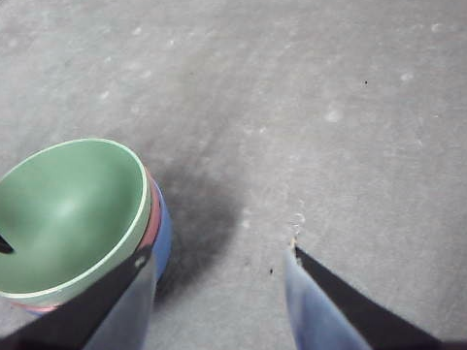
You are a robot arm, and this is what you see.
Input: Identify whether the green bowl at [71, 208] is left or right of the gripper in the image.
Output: Left.
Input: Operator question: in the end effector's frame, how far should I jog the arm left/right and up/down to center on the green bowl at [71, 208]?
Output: Left 14.1 cm, then down 11.2 cm.
